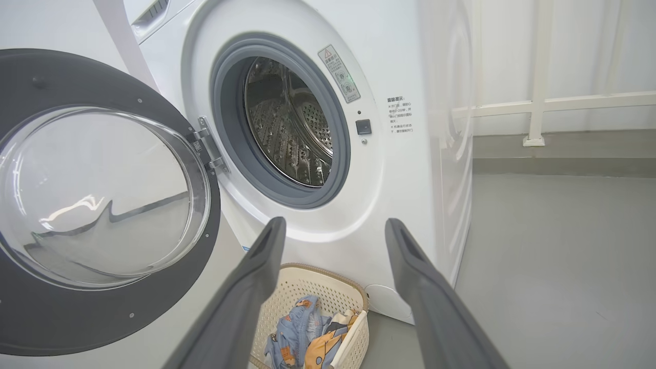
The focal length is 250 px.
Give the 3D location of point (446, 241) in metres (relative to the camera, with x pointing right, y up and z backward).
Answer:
(0.203, -0.096, -0.422)

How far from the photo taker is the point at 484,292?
22.12 inches

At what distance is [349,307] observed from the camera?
0.553m

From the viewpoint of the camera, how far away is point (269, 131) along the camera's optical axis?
24.44 inches

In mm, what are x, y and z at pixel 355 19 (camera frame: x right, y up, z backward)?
(33, 187, -281)

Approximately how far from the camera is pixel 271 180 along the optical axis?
582 millimetres

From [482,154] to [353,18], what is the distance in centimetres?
88.5

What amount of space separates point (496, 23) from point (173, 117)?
1.033m

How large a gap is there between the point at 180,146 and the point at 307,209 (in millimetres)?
297

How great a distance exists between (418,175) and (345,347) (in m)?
0.286

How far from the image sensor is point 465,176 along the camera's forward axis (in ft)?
1.849

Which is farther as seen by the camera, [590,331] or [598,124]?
[598,124]

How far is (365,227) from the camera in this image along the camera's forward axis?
442mm

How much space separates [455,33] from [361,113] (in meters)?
0.188

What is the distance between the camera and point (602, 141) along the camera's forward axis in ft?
2.689

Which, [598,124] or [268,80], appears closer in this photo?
[268,80]

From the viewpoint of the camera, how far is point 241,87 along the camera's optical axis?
53.2 cm

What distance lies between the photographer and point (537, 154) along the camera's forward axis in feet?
2.823

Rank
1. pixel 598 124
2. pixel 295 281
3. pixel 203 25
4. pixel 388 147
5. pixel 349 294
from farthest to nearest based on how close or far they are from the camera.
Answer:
pixel 598 124
pixel 295 281
pixel 349 294
pixel 203 25
pixel 388 147

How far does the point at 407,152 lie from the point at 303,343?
445 mm

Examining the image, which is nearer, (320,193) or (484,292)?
(320,193)

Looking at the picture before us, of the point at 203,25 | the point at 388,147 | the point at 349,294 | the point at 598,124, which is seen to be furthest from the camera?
the point at 598,124

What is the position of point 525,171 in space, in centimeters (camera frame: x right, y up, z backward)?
(71.8, 4.5, -88.4)
